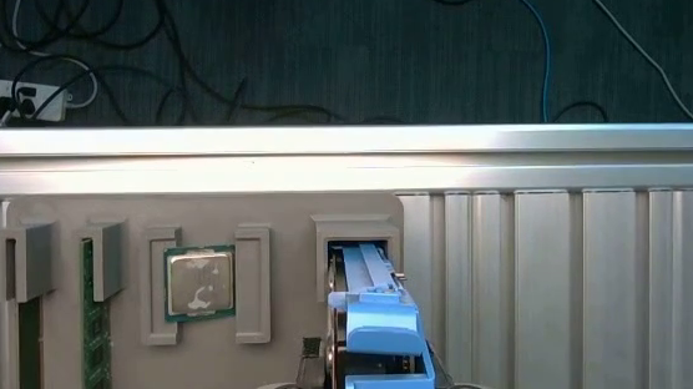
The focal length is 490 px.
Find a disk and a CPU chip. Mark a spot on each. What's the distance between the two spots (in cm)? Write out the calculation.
Disk: pixel (372, 293), depth ≈ 13.8 cm
CPU chip: pixel (201, 281), depth ≈ 25.1 cm
Difference across the image ≈ 8.4 cm
Depth difference = 25.1 − 13.8 = 11.3 cm
Straight-line distance = √(difference across the image² + depth difference²) = √(8.4² + 11.3²) = 14.1 cm
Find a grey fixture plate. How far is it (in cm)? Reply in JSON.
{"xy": [283, 225], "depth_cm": 26.0}
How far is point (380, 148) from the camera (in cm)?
27.3
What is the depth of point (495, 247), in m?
0.277
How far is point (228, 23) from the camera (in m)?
1.094
